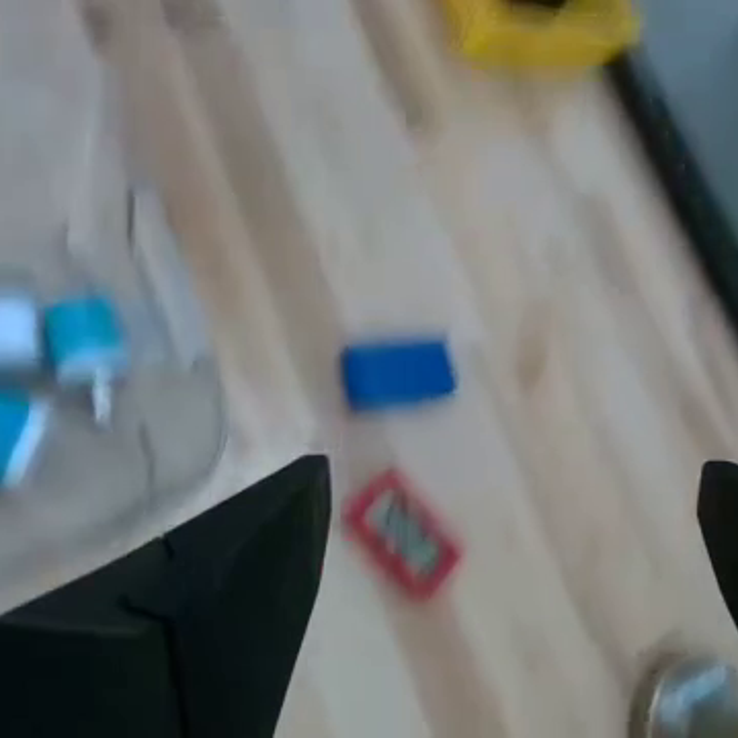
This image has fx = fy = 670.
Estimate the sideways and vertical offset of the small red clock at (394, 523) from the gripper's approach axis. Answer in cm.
4.2 cm to the left / 13.8 cm down
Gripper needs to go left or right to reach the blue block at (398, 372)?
Left
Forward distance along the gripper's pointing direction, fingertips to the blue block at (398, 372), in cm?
Roughly 24.9 cm
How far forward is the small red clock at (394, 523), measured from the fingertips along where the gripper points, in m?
Roughly 0.198 m
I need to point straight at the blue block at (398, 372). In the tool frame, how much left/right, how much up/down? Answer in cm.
4.2 cm to the left / 7.3 cm down
